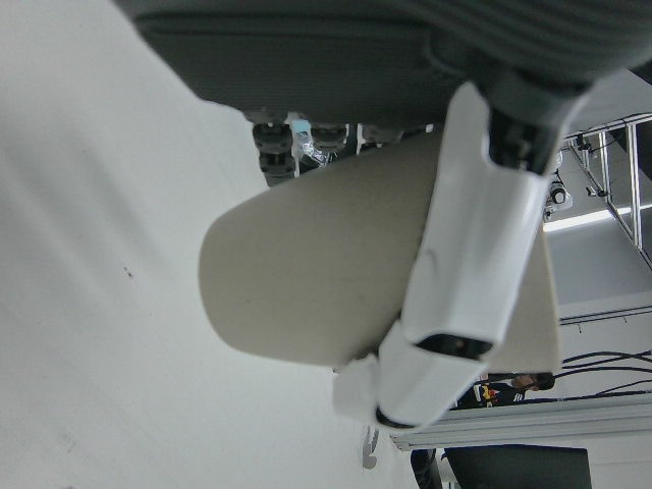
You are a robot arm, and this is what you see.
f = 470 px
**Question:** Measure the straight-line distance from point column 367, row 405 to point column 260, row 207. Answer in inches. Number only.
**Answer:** 2.6

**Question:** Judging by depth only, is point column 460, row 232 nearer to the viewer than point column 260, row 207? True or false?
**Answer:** true

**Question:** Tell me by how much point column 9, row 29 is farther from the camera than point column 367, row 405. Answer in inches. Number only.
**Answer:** 6.4

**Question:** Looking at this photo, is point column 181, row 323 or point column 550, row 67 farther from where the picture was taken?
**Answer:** point column 181, row 323

